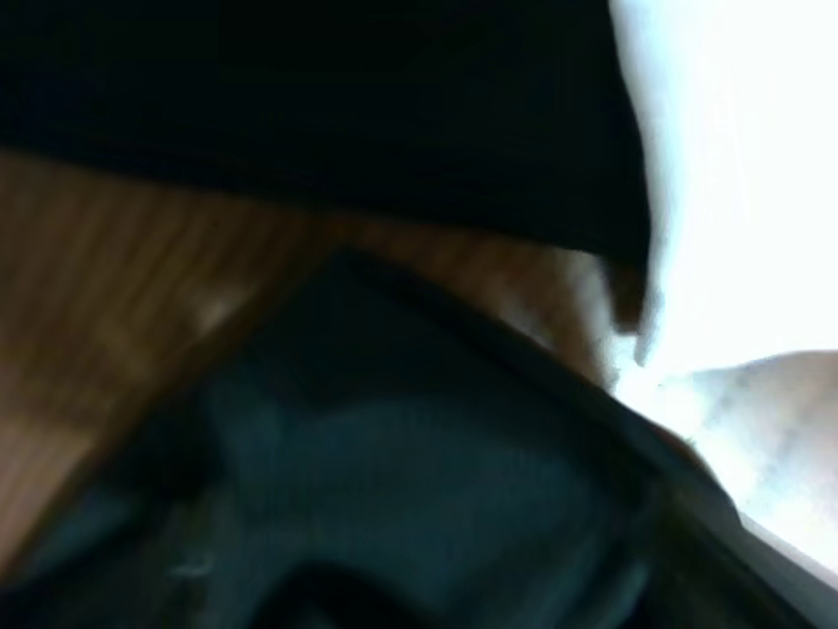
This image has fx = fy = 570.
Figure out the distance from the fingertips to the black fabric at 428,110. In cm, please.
6.5
